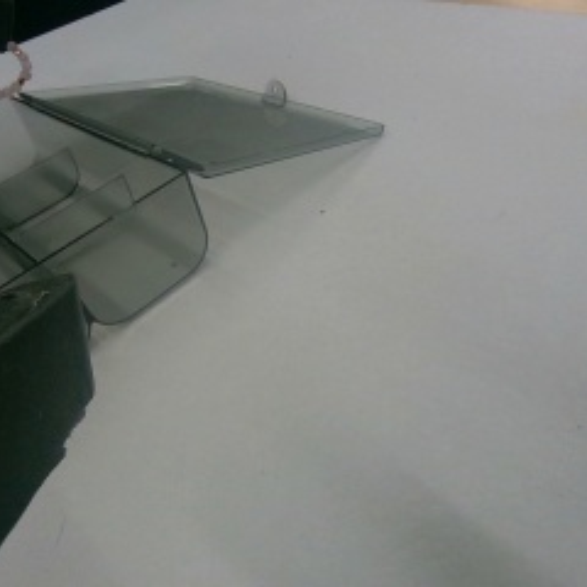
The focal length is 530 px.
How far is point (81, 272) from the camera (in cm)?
19.2
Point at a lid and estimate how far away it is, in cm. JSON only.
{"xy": [216, 128], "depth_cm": 33.4}
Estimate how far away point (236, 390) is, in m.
0.182
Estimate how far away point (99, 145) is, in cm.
25.2
